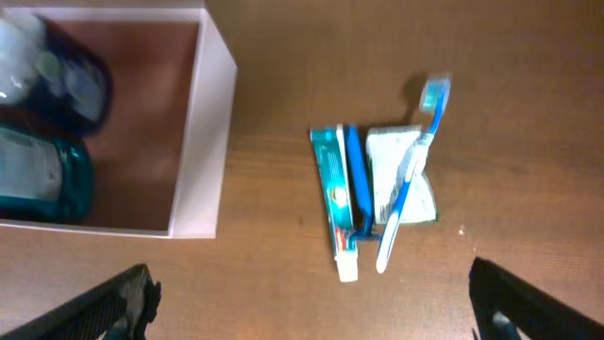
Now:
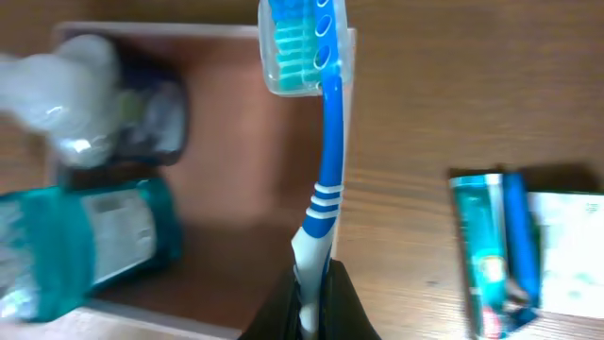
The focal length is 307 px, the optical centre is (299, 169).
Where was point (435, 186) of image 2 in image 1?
[302, 143]
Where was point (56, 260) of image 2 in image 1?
out of view
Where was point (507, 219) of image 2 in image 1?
[350, 161]
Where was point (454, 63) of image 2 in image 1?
[312, 58]
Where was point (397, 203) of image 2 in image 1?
[273, 158]
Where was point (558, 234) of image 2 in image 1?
[380, 163]
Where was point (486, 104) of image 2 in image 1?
[335, 84]
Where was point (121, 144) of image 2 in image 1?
[39, 90]
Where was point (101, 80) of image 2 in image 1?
[27, 36]
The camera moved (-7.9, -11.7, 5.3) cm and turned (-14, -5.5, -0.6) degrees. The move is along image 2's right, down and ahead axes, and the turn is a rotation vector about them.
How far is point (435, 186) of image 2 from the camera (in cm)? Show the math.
In image 1: (302, 143)
Lens distortion: small
With the camera's turn undone = (302, 143) rotated by (14, 5.5, 0.6) degrees = (333, 64)
Disparity in y = 64 - 186 = -122 px
Pixels from centre = 64 - 169 = -105 px
Depth = (focal length × move down - pixels from centre × move ahead) / disparity = (307 × (-11.7) - (-105) × 5.3) / (-122) = (-3591.9 - (-556.5)) / (-122) = -3035.4 / (-122) = 24.9 cm
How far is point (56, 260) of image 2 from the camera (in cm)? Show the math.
In image 1: out of view, so can't triangulate
Estimated depth ≈ 17.3 cm
